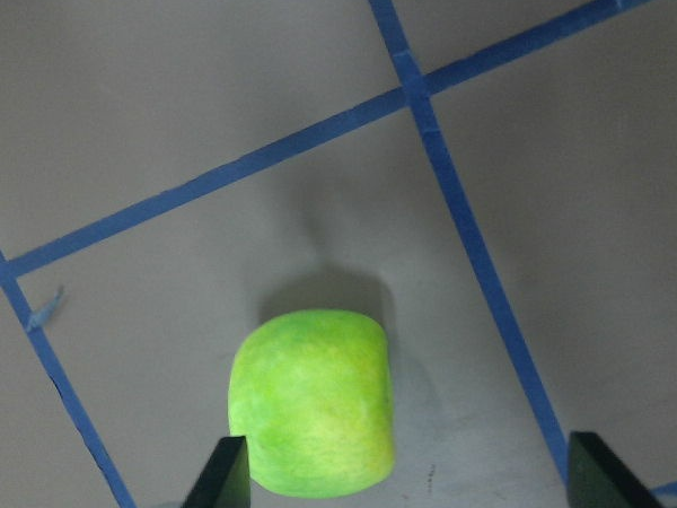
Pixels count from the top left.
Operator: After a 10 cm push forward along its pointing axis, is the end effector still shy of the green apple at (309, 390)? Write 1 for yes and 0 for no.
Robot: 0
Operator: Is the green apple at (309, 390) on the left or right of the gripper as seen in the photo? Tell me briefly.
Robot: For alignment with the green apple at (309, 390), the direction of travel is left.
